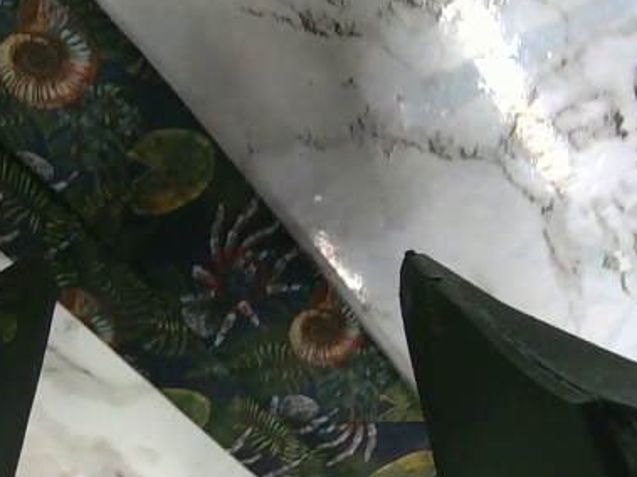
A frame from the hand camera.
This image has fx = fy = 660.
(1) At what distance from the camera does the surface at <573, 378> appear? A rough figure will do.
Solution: 8 centimetres
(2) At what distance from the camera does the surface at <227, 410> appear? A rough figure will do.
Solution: 19 centimetres
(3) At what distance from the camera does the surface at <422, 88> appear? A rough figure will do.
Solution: 14 centimetres
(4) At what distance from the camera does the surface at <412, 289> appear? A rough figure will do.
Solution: 14 centimetres
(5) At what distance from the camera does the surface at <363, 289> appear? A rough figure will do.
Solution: 17 centimetres
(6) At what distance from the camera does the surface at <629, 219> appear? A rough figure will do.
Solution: 17 centimetres
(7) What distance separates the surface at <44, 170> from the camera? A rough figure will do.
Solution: 15 centimetres
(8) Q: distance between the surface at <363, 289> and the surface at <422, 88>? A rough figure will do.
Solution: 5 centimetres
